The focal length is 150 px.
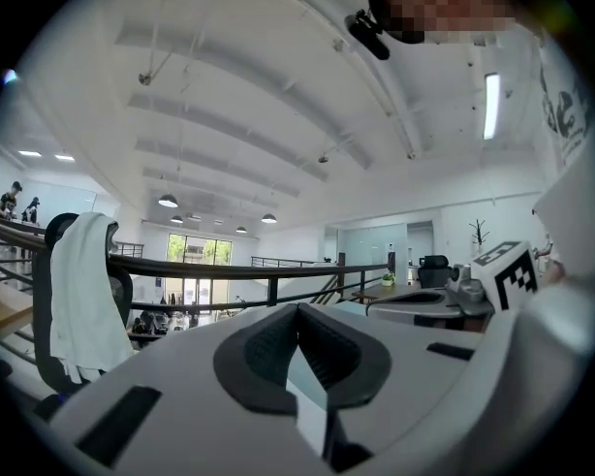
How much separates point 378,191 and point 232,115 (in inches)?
151.07

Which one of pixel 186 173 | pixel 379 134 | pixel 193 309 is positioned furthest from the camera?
pixel 186 173

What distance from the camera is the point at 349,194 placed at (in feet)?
13.316

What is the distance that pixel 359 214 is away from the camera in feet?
12.249

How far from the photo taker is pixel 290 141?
3.137m

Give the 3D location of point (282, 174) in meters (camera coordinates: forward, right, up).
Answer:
(4.455, -0.486, 2.042)

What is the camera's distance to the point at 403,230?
14.111 ft

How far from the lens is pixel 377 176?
11.272ft

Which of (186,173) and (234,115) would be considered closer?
(234,115)

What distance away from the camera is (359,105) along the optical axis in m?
1.945

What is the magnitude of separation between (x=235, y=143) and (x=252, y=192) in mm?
2296

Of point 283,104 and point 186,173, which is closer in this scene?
point 283,104

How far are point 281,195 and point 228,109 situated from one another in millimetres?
3572

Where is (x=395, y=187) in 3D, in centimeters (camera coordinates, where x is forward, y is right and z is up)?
(302.7, 238.8, 121.5)

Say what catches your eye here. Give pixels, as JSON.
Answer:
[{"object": "white garment", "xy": [79, 288]}]

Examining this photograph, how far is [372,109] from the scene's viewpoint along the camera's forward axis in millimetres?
1949

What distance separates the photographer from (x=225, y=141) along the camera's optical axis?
9.537ft

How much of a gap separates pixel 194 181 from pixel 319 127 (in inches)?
168.12
